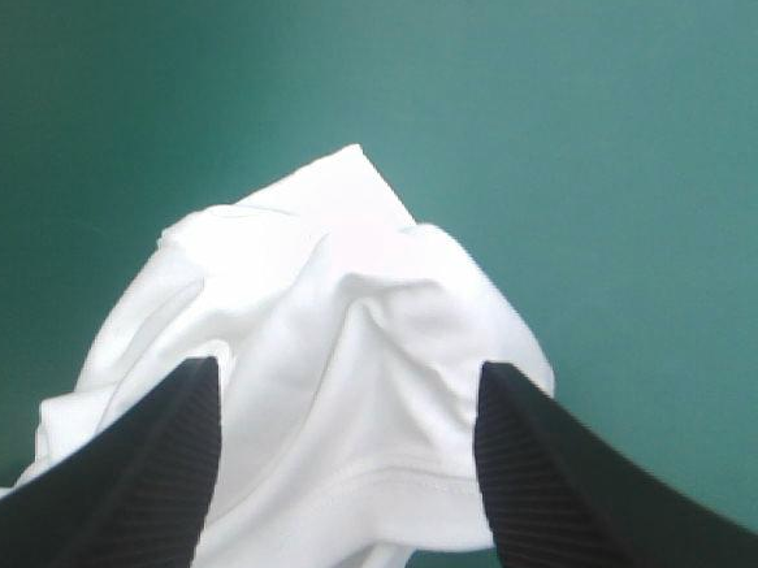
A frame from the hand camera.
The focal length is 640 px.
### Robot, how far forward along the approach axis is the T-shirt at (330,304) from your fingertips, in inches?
1.9 inches

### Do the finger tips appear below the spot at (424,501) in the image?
no

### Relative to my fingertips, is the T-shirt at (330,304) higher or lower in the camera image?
higher

